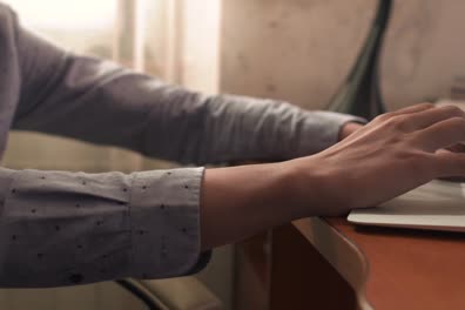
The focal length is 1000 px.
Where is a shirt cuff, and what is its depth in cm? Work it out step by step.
Location: (166, 223)
Edge pixels: (164, 277), (168, 170)
Span in the image = √((168 − 164)² + (277 − 170)²) = 107 px
Physical span ≈ 10.0 cm
Depth = focal length × physical span ÷ span in the image = 1000 × 10.0 ÷ 107 = 93.5 cm
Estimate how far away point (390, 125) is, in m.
1.04
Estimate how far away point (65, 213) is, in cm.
92.6
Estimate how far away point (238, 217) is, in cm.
94.2
